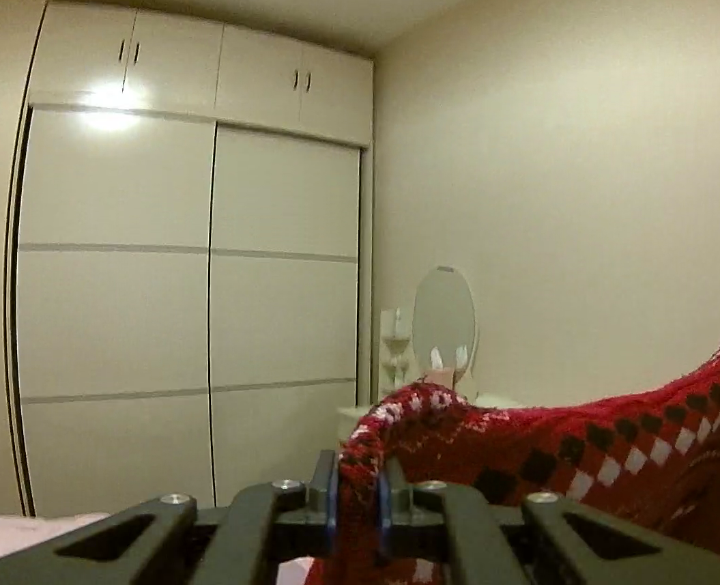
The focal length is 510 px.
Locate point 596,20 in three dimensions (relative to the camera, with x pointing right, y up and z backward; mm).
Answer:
(883, 1064, -1587)

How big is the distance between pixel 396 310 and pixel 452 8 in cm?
151.9

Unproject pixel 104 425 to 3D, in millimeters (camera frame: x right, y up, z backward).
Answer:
(-1130, -557, -1978)

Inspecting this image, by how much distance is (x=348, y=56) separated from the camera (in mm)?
2581

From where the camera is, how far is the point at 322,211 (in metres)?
2.54

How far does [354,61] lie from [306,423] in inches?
76.56

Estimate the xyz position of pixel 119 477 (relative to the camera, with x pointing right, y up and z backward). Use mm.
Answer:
(-1088, -801, -1986)

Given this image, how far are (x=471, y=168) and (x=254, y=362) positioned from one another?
131.4 cm

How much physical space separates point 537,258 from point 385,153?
1.05 meters

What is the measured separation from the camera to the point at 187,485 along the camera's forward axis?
6.994 ft

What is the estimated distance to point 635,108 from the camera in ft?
4.91

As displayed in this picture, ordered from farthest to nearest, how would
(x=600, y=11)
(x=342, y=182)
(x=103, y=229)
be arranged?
(x=342, y=182) > (x=103, y=229) > (x=600, y=11)

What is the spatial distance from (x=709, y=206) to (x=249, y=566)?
1.67 m

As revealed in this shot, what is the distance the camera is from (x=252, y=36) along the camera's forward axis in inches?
90.63

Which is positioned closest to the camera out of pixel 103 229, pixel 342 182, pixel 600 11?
pixel 600 11

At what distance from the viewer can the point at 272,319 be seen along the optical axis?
2395 mm

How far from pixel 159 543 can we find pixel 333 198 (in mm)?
2553

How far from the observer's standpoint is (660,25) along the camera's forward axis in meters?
1.38

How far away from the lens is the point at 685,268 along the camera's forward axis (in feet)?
4.44

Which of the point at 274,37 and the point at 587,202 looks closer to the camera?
the point at 587,202

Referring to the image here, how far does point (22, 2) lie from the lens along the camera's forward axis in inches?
66.55

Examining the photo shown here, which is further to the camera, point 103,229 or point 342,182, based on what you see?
point 342,182

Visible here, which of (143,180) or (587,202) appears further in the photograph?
(143,180)
